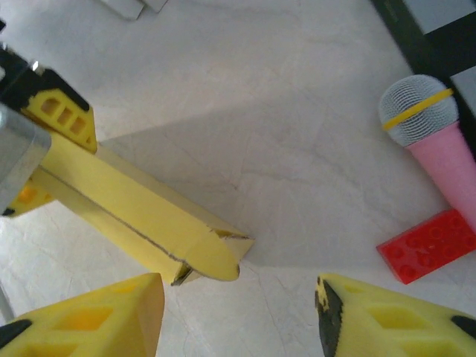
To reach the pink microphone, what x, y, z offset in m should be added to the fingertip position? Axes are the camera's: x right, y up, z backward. (0.132, 0.087, -0.118)
